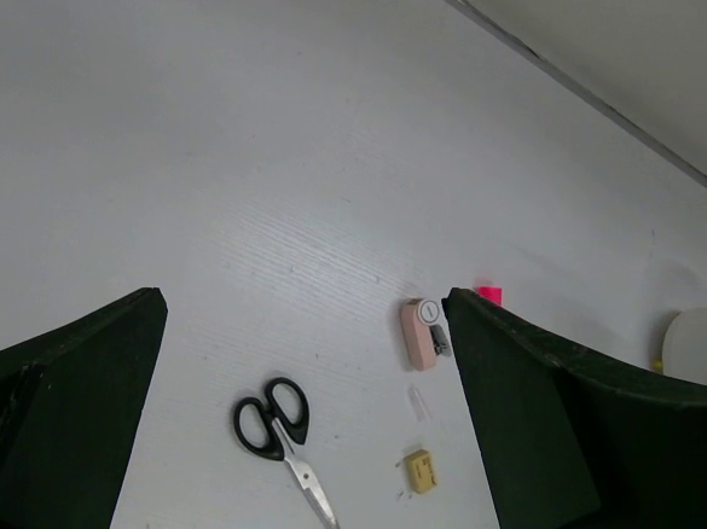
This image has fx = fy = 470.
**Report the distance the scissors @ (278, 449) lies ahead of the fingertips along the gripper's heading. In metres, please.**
0.033 metres

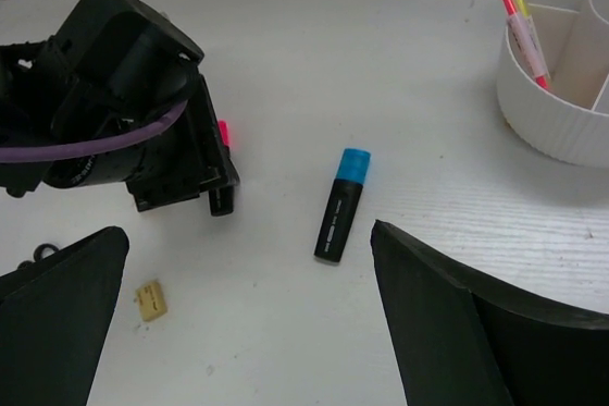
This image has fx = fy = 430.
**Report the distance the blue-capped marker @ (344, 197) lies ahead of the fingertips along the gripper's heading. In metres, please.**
0.153 metres

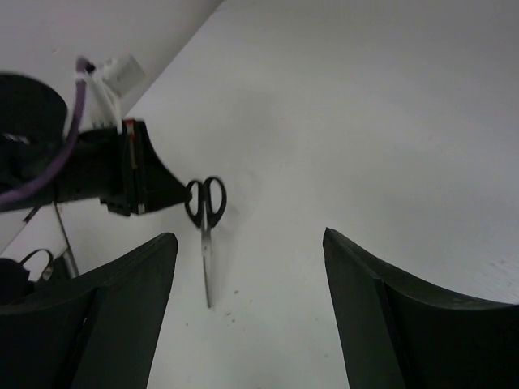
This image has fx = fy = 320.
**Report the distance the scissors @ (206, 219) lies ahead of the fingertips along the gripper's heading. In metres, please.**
0.149 metres

